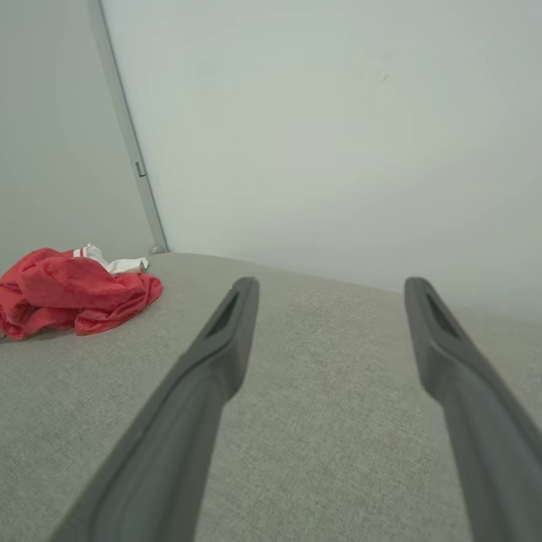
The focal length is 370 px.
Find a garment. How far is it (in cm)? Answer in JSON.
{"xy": [57, 293], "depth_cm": 37.0}
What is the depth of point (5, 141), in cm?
70.0
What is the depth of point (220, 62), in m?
0.69
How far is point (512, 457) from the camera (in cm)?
6.1
